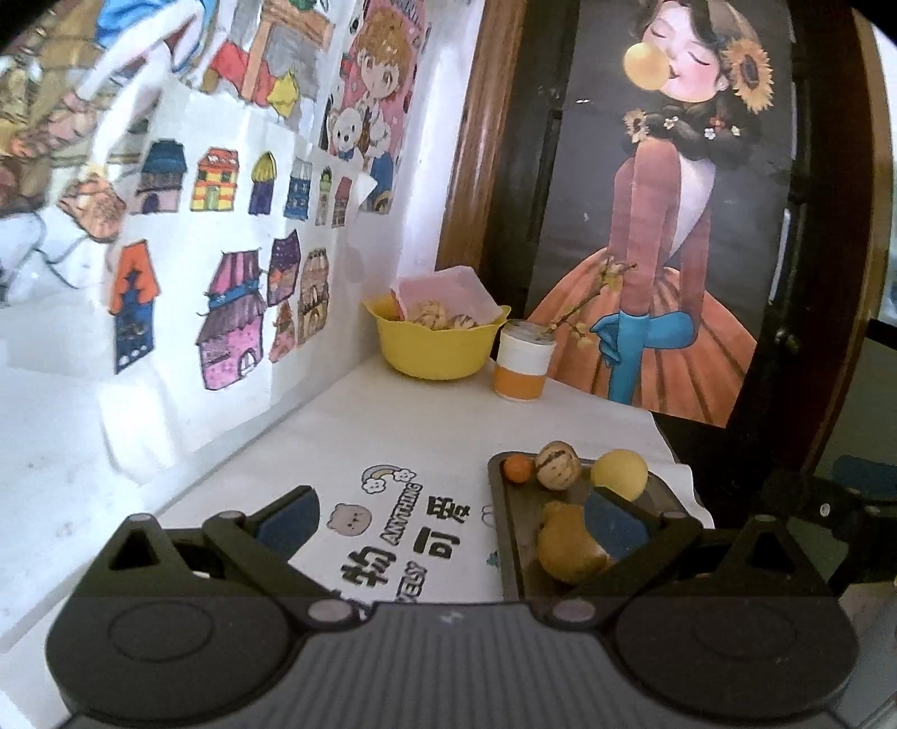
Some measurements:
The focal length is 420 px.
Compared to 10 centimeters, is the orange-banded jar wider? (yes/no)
no
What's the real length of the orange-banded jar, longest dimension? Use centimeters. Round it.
12 centimeters
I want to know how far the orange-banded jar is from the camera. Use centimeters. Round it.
58 centimeters
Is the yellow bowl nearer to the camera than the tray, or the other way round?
the tray
